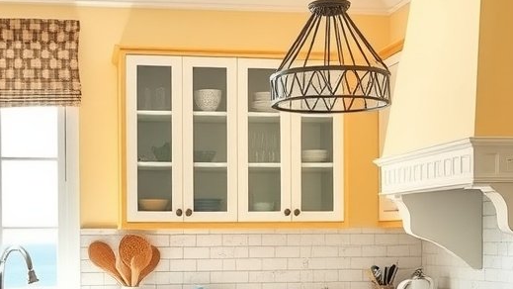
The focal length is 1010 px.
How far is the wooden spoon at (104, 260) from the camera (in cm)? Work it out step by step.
Edge pixels: (92, 241), (121, 285)
Real size across the line of sight ≈ 29.3 cm
Size in pixels = √((121 - 92)² + (285 - 241)²) = 53 px
Depth = focal length × real size / size in pixels = 1010 × 29.3 / 53 = 558.4 cm
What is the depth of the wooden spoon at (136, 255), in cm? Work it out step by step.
Edge pixels: (138, 234), (138, 271)
Real size across the line of sight ≈ 20.7 cm
Size in pixels = 271 - 234 = 37 px
Depth = focal length × real size / size in pixels = 1010 × 20.7 / 37 = 565.1 cm
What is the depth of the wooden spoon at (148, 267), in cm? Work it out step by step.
Edge pixels: (156, 247), (138, 284)
Real size across the line of sight ≈ 23.4 cm
Size in pixels = √((156 - 138)² + (284 - 247)²) = 41 px
Depth = focal length × real size / size in pixels = 1010 × 23.4 / 41 = 576.4 cm
